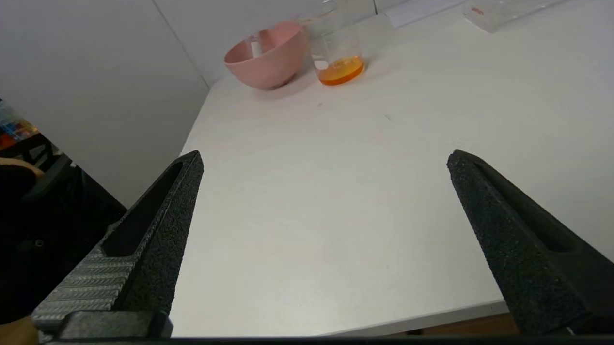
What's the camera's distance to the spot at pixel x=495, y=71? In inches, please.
13.7 inches
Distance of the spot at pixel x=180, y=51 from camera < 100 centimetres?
yep
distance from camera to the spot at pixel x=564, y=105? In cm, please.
28.0 centimetres
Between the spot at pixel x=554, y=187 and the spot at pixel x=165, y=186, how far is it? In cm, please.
26.4 centimetres
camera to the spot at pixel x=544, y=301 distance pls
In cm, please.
7.3 centimetres
